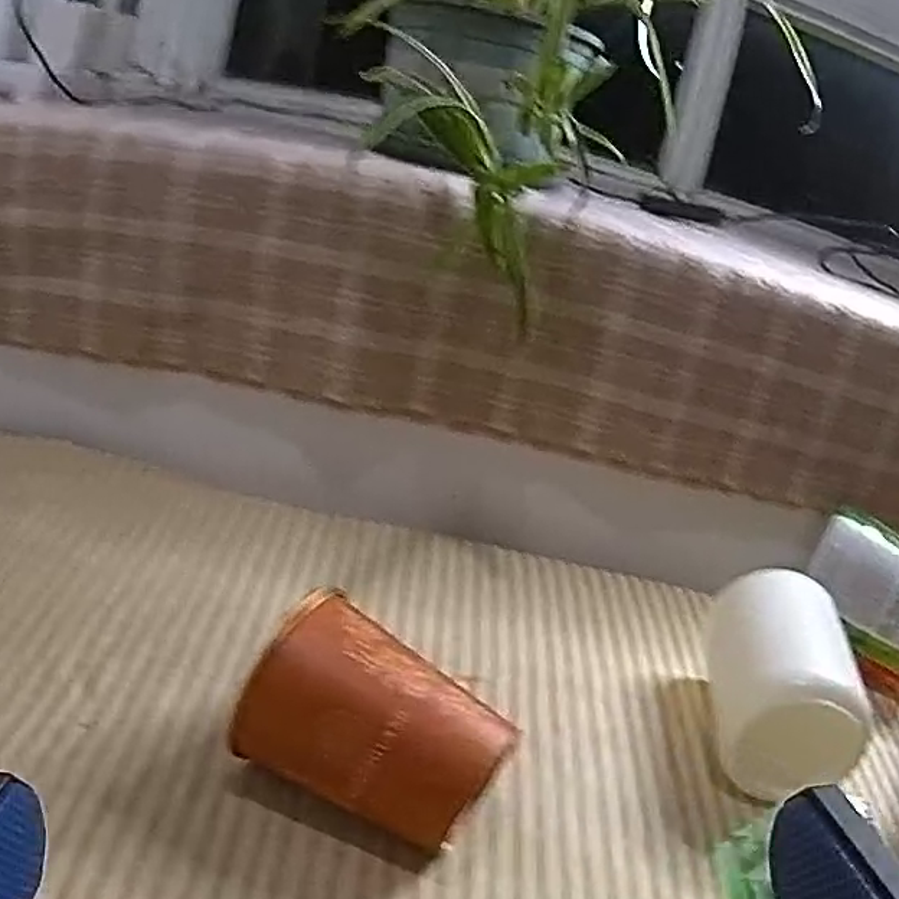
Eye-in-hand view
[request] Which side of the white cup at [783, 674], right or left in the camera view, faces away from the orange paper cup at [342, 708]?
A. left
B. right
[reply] B
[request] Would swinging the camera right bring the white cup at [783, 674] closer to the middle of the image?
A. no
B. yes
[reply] B
